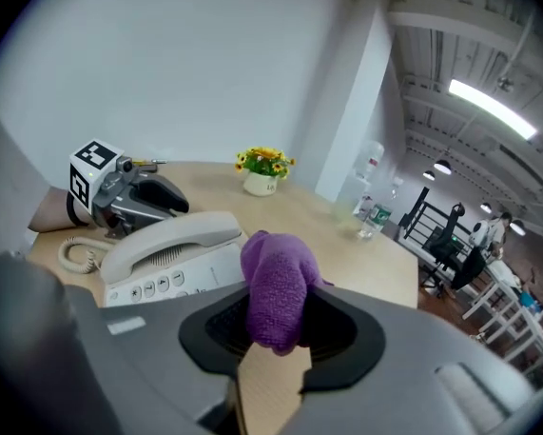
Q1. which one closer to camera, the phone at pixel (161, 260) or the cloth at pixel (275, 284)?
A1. The cloth is closest.

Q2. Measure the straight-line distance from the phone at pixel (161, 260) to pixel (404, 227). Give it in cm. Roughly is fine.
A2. Just about 426 centimeters.

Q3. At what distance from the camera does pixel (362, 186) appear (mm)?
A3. The camera is 1388 millimeters from pixel (362, 186).

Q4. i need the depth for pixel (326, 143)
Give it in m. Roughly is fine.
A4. Somewhere near 0.94 meters.

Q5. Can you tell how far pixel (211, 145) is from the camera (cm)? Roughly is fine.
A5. 72 centimeters.

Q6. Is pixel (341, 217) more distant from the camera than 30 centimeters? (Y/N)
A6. Y.

